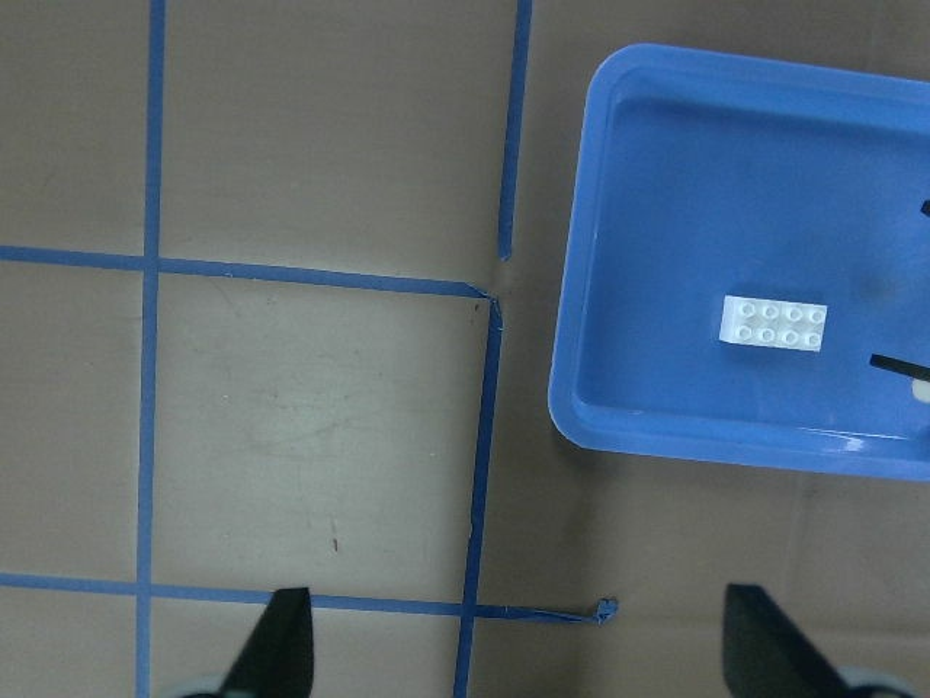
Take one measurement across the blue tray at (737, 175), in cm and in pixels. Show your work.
Real size ~ 26.6 cm
Edges: (736, 462), (777, 61)
Size in the image = sqrt((777 - 736)**2 + (462 - 61)**2) = 403 px
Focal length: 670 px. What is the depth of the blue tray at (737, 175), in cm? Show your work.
Depth = focal length * real size / size in the image = 670 * 26.6 / 403 = 44.2 cm
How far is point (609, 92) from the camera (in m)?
0.432
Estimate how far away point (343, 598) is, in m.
0.507
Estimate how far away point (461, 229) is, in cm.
47.1
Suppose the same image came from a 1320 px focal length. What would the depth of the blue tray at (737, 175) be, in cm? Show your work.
Depth = focal length * real size / size in the image = 1320 * 26.6 / 403 = 87.1 cm
